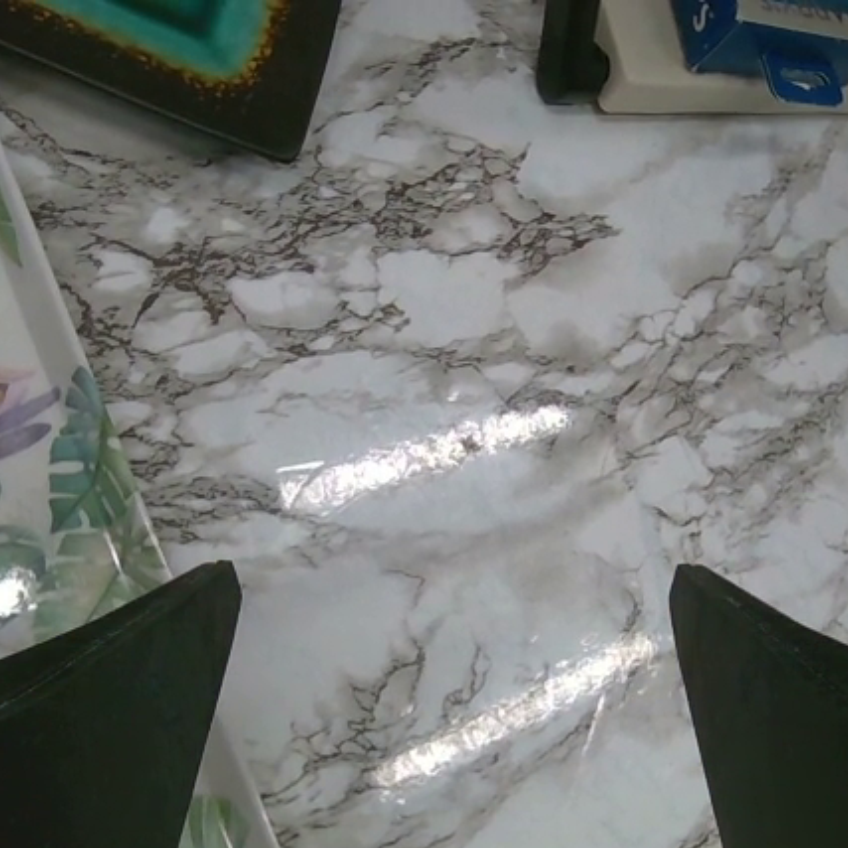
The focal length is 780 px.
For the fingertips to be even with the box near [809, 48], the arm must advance 0.314 metres.
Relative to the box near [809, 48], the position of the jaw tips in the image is lower.
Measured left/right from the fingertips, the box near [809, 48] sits 0.161 metres to the right.
